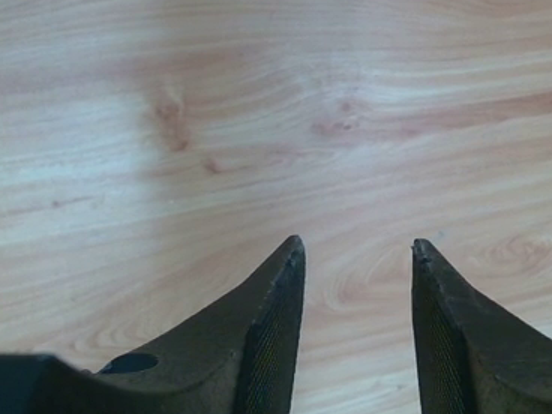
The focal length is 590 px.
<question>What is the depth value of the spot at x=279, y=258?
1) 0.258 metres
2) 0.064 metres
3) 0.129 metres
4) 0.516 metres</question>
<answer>3</answer>
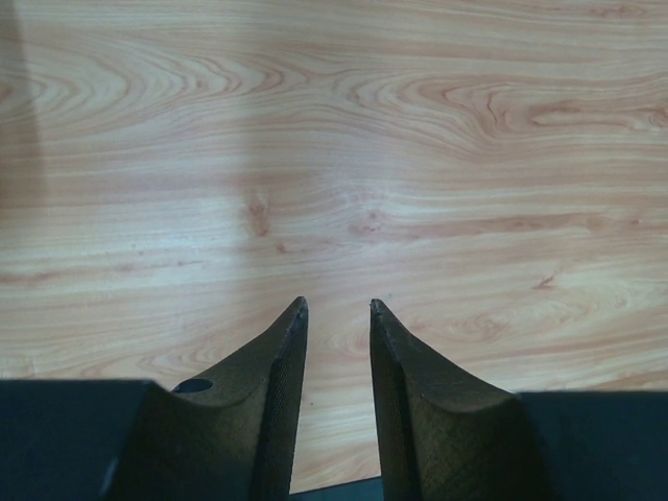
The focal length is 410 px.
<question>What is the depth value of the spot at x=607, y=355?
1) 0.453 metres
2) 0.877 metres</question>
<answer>1</answer>
